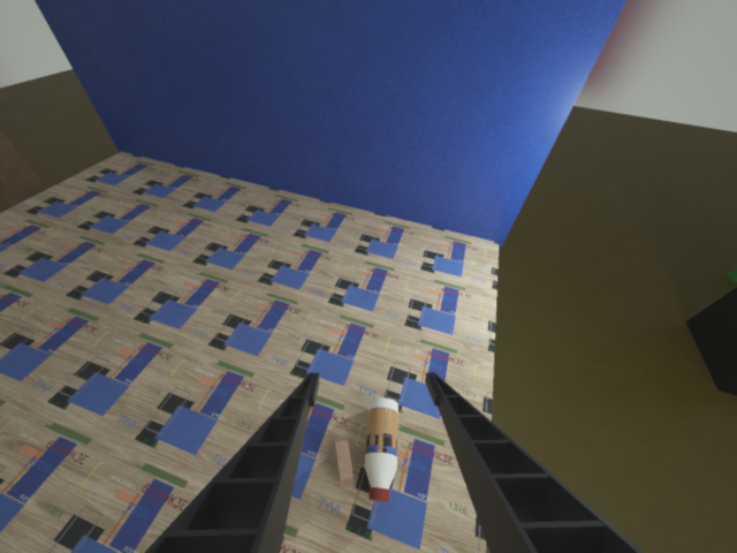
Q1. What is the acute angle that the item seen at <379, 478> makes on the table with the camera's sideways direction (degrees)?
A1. 86 deg

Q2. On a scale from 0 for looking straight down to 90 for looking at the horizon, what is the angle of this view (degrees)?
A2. 42 deg

